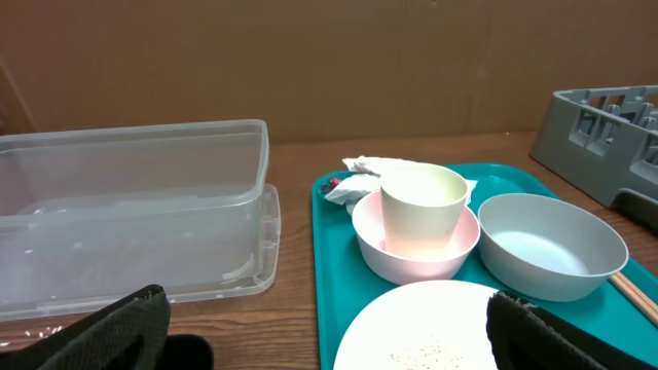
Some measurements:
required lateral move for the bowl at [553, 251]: Right.
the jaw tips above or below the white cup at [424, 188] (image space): Below.
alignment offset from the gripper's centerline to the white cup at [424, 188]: Right by 9.1 cm, down by 7.3 cm.
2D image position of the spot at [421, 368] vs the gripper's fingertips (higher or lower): Lower.
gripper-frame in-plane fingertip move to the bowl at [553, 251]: Right by 23.1 cm, down by 13.9 cm.
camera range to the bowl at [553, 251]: 34.2 cm.
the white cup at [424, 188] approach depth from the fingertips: 22.0 cm.
